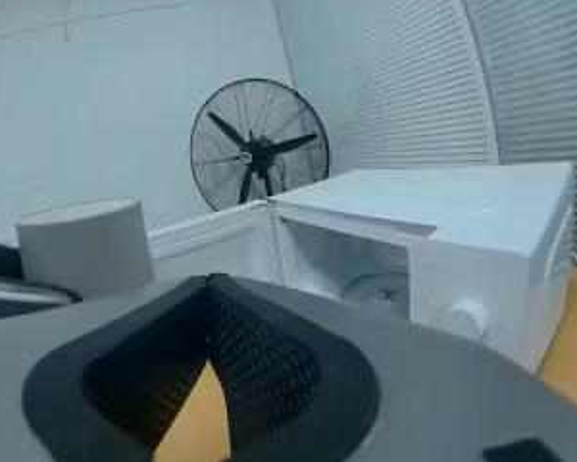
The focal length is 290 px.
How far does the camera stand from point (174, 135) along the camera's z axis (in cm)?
153.3

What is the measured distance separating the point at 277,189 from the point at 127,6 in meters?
1.47

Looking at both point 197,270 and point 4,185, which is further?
point 4,185

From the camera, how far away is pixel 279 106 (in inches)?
50.65

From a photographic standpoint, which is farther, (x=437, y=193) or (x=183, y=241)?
(x=183, y=241)

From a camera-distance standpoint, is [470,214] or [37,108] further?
[37,108]

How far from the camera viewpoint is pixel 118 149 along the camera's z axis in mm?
1435

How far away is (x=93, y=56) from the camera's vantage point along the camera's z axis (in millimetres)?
1234

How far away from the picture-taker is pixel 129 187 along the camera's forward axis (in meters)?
1.51

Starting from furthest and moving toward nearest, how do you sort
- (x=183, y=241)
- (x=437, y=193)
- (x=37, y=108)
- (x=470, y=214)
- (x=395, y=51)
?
1. (x=37, y=108)
2. (x=395, y=51)
3. (x=183, y=241)
4. (x=437, y=193)
5. (x=470, y=214)

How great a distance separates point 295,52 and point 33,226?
162.5 cm

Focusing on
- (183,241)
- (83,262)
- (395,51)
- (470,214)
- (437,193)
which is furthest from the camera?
(395,51)

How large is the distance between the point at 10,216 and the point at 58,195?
0.36 m

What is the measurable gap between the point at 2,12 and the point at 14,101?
657 millimetres

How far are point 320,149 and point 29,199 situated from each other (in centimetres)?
166.8

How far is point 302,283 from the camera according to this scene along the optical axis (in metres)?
0.64

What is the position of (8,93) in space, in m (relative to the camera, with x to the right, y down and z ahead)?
(-1.655, -0.712, 1.082)

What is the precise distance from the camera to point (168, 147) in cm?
153.8

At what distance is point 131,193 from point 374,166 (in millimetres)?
1297

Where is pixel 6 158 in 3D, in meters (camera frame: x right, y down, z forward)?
(-1.646, -0.307, 1.187)

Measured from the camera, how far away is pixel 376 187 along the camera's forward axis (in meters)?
0.51

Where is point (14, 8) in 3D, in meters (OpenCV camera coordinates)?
(-1.690, -1.293, 0.920)

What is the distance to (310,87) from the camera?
1.42 meters
